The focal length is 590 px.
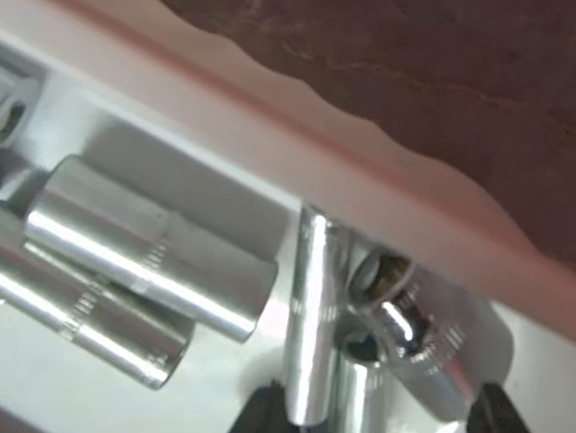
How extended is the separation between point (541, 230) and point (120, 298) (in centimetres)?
9.3

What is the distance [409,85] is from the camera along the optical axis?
11.9cm

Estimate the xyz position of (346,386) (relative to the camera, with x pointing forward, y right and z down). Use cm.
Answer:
(13.6, 1.4, 3.3)

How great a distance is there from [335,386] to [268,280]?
0.087 ft

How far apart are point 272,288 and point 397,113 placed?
1.74 inches

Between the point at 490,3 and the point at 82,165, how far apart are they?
8.9 centimetres

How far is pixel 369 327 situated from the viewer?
0.419ft

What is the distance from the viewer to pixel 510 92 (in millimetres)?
118

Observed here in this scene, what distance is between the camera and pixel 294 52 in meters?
0.12

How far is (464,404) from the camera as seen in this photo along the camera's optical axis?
4.84 inches

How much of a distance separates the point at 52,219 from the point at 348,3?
7.1cm

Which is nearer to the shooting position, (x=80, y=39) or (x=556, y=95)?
(x=80, y=39)

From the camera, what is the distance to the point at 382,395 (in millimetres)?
138

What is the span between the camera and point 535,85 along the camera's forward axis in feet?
0.38

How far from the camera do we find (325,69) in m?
0.12

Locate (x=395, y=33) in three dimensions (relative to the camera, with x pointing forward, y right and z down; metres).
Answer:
(0.115, 0.022, -0.035)

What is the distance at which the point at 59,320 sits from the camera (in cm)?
13.6

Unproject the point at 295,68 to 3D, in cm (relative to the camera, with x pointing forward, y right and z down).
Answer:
(12.0, 0.2, -2.9)

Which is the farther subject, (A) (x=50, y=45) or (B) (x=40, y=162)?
(B) (x=40, y=162)
